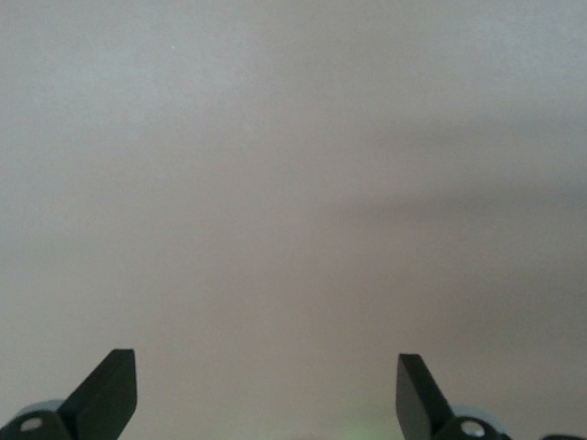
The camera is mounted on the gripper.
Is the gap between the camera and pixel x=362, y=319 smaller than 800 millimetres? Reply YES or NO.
YES
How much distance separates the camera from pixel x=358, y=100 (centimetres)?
About 57.2 centimetres from the camera.
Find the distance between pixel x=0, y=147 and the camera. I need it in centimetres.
59.7 centimetres.
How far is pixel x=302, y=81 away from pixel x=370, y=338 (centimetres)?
Around 37.8 centimetres, point to point.
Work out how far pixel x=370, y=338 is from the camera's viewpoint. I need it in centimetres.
That's 65.8 centimetres.
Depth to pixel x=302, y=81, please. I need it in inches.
Estimated at 22.3 inches.
